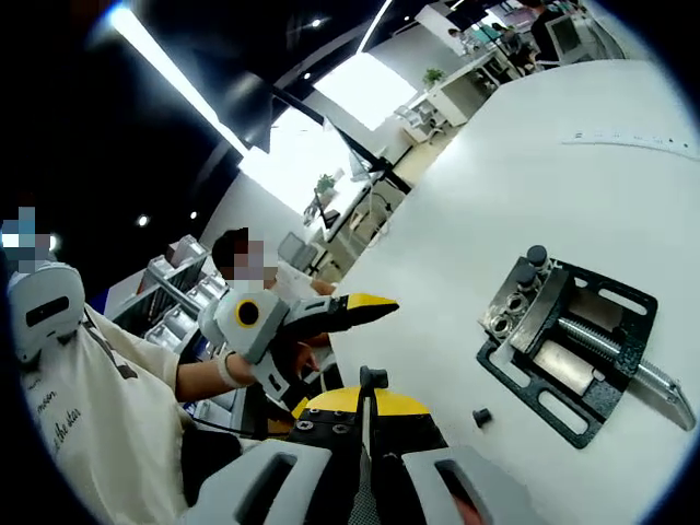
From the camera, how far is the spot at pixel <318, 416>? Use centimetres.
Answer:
Around 7.3 cm
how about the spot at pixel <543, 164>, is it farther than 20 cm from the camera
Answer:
Yes
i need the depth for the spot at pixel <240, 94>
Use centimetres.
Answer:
Around 48.1 cm
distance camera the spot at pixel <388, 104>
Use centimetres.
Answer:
Around 356.7 cm
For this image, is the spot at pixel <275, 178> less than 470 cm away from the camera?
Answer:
Yes
